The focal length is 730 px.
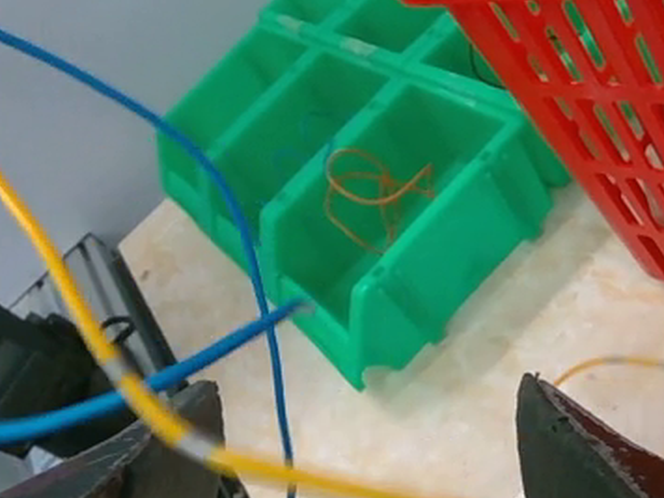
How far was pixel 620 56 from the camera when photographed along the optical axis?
23.7cm

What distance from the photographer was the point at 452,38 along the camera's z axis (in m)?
0.496

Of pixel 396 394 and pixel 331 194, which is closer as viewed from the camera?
pixel 396 394

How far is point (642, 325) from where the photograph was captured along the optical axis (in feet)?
1.234

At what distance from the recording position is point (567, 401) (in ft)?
0.414

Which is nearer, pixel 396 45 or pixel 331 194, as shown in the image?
pixel 331 194

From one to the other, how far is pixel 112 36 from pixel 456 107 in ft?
1.356

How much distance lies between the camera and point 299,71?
0.588 metres

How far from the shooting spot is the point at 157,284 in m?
0.674

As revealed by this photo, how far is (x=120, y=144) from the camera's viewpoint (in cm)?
77.9

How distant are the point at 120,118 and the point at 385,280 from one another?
1.530 feet

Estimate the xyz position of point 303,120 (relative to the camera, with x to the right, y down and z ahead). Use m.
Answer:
(-0.022, -0.103, 0.601)

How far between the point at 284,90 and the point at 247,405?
0.246m

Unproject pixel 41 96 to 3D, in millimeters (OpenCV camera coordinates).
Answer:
(-275, -145, 728)

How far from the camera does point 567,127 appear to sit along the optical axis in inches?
11.77

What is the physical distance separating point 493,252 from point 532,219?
33mm

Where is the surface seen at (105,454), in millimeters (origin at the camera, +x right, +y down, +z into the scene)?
(-32, 29, 104)

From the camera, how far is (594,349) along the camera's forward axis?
0.384 m

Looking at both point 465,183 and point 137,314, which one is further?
point 137,314

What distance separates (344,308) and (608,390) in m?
0.200

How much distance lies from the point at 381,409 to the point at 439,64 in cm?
23.3

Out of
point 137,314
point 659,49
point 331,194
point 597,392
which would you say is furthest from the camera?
point 137,314

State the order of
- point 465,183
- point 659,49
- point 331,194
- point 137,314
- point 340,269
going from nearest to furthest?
point 659,49, point 465,183, point 331,194, point 340,269, point 137,314
